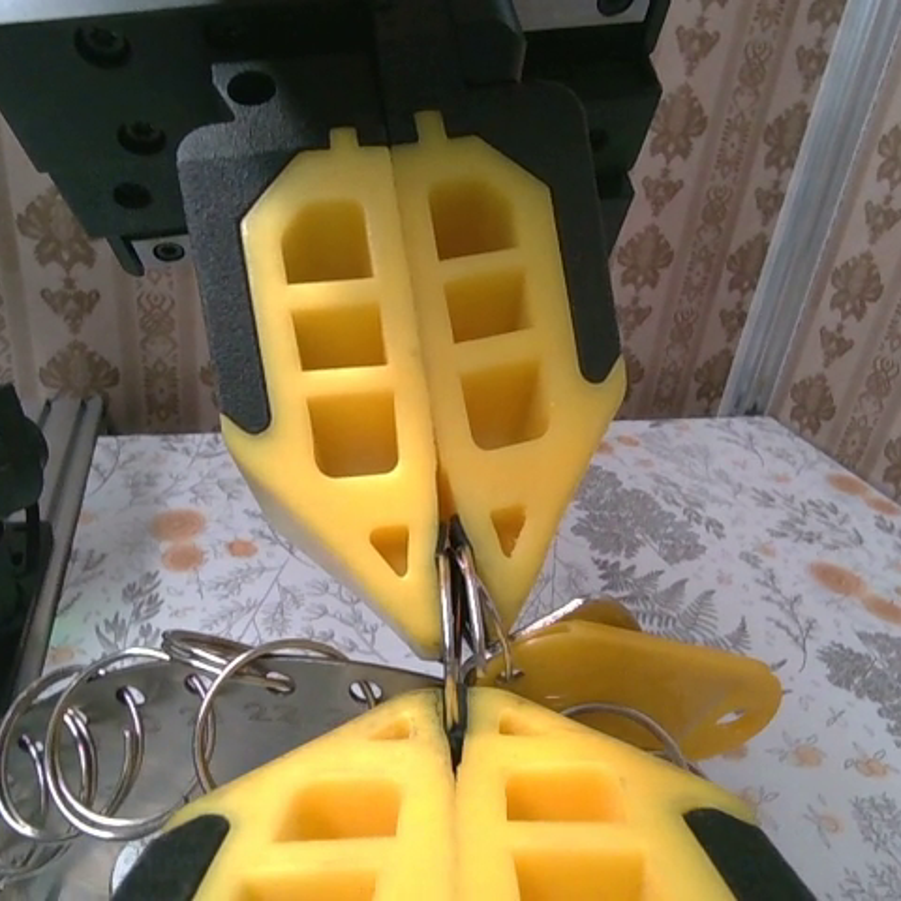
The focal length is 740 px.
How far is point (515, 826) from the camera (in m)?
0.062
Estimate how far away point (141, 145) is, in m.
0.110
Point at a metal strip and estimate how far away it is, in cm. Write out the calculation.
Pixel: (787, 290)
Edge pixels: (787, 199), (833, 215)
Apparent span = √((833 - 787)² + (215 - 199)²) = 49 px
True span ≈ 5.2 cm
Distance = focal length · true span / apparent span = 740 · 5.2 / 49 = 78.5 cm
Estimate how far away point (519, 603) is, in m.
0.092
